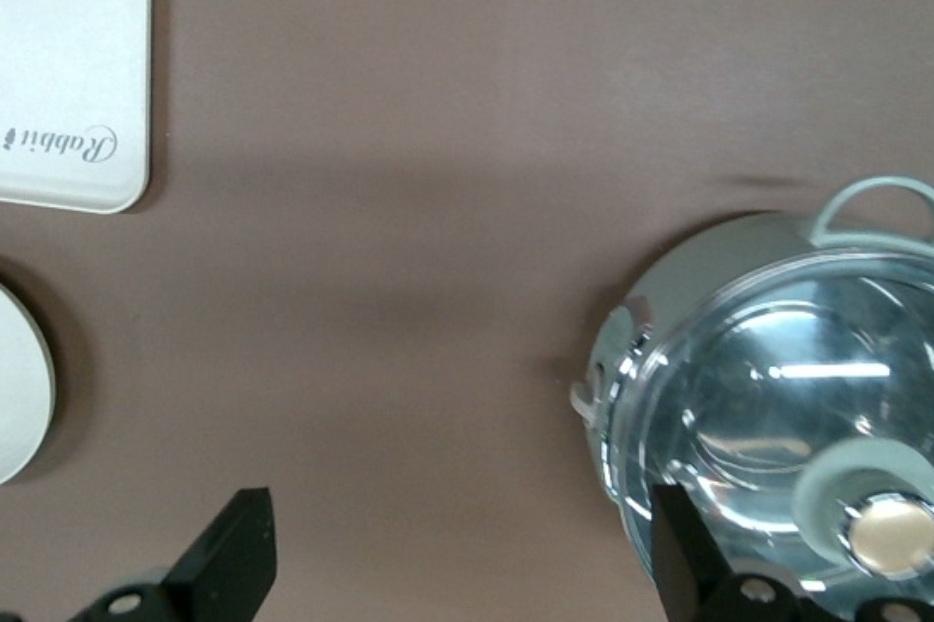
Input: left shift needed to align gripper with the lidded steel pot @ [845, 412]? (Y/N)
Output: N.
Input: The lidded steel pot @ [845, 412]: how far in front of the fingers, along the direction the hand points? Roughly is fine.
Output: 24 centimeters.
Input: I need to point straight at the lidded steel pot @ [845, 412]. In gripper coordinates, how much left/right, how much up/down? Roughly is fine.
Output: 23 centimeters to the right, then 7 centimeters down.
